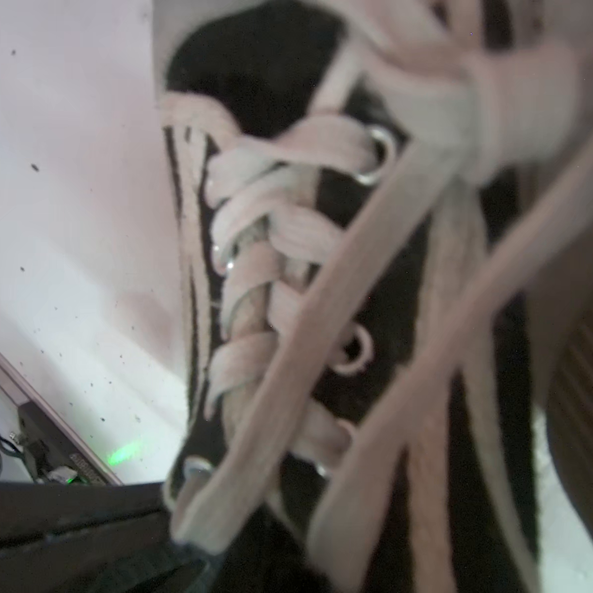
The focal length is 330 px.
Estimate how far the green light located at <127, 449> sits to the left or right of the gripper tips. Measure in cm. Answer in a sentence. The horizontal offset in the image from the tool tip to the green light located at <127, 449> is 12.5cm left.
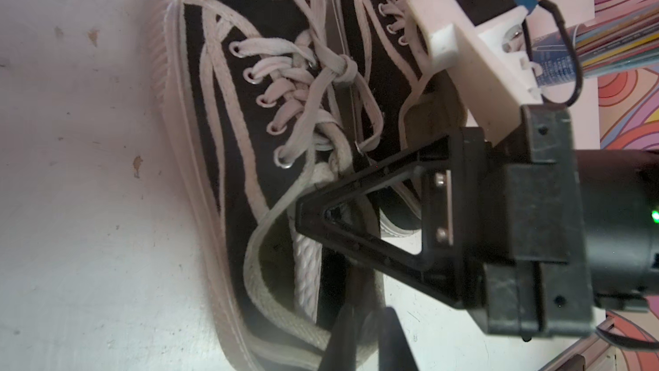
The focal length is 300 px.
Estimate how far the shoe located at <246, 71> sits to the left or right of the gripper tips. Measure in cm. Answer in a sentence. The horizontal offset in the image from the tool tip to the shoe located at <246, 71> is 5.6cm left.
